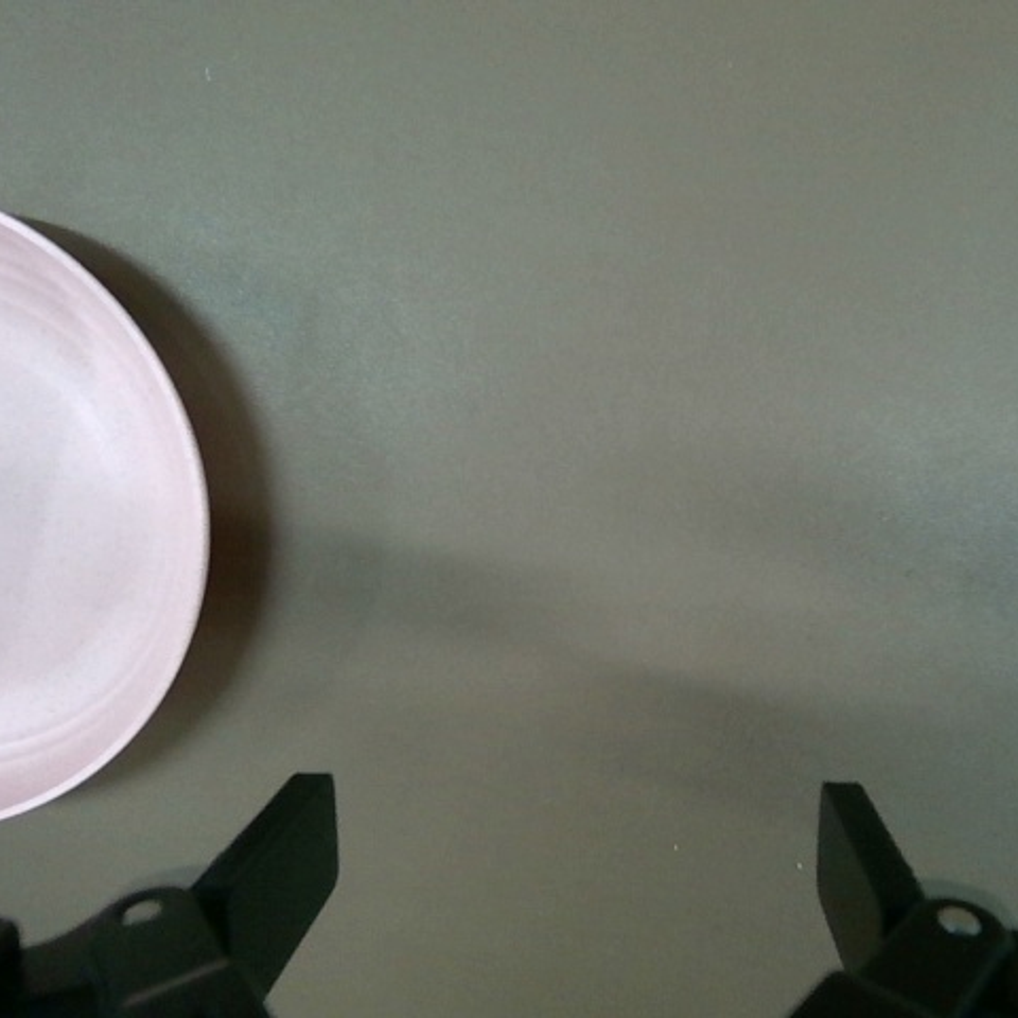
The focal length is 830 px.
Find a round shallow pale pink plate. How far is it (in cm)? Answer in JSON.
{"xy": [75, 476], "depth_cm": 26.4}
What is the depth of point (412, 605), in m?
0.274
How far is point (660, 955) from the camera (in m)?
0.288
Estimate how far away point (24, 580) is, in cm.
26.7
